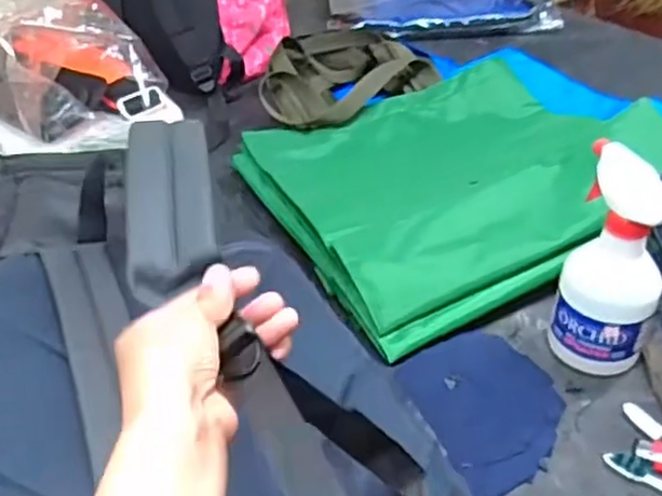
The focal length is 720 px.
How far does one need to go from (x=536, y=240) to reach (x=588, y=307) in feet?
0.311

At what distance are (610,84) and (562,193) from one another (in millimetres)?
470

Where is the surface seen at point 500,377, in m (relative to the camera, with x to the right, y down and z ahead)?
(0.146, 0.112, 0.618)

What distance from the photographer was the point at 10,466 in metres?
0.484

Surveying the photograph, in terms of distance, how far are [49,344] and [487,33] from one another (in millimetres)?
900

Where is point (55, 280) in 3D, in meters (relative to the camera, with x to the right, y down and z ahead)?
(-0.227, 0.027, 0.590)

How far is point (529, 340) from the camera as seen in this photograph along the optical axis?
656 mm

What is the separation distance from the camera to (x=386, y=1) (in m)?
1.221

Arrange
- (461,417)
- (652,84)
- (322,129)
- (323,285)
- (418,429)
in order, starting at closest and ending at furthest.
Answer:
1. (418,429)
2. (461,417)
3. (323,285)
4. (322,129)
5. (652,84)

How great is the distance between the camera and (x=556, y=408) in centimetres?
59.4

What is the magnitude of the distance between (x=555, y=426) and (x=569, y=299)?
10.5 cm

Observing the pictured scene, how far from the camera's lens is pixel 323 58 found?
1.026 meters

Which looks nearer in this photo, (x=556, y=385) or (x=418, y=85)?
(x=556, y=385)

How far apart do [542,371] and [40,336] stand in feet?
1.373

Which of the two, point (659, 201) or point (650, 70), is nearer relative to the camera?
point (659, 201)

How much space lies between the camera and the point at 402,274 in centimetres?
65.6

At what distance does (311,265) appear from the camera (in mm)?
716

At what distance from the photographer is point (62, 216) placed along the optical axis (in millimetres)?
663

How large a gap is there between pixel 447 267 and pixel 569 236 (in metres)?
0.113

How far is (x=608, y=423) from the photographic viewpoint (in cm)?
57.9

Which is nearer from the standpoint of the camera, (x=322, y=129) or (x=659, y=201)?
(x=659, y=201)

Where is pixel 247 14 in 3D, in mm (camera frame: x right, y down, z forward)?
(-120, -336, 1028)

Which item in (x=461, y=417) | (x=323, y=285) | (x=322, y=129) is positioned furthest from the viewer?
(x=322, y=129)
